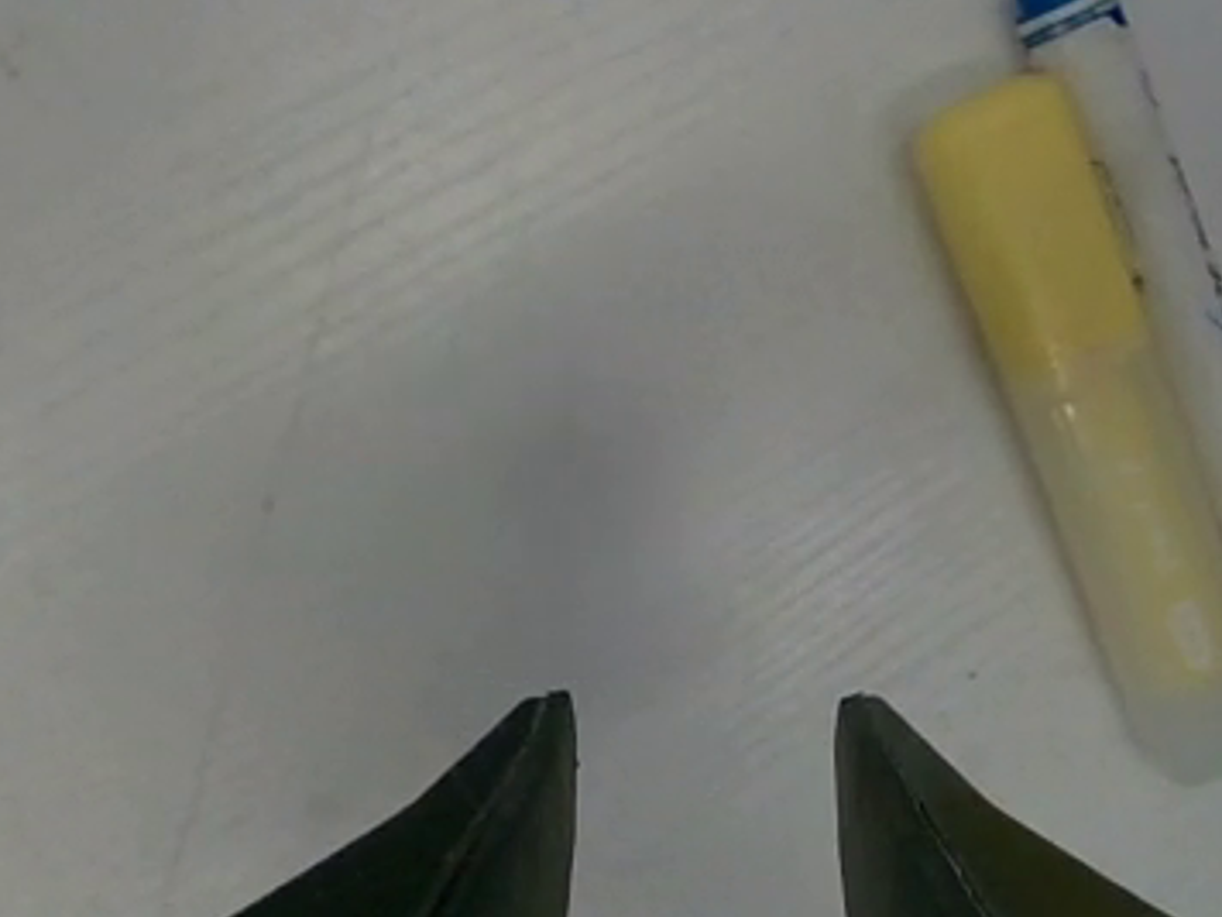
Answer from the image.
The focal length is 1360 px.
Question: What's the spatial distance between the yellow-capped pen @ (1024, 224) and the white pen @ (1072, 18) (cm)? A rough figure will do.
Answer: 3 cm

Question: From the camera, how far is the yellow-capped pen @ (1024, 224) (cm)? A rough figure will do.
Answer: 20 cm

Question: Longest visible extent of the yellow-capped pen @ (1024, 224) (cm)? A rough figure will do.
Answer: 12 cm

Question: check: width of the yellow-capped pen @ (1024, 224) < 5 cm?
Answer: yep

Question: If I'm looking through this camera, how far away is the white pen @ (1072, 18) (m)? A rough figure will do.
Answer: 0.20 m

